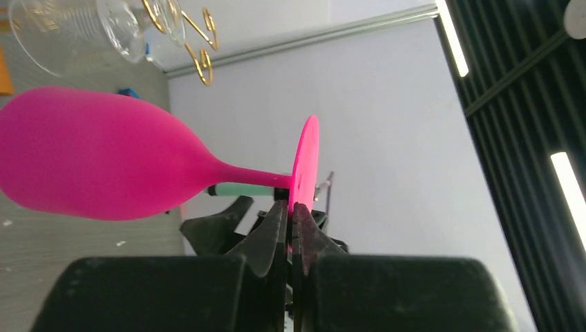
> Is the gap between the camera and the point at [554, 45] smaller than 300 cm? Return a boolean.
True
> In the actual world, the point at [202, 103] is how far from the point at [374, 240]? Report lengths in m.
About 0.720 m.
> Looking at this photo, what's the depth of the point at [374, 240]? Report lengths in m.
About 0.883 m.
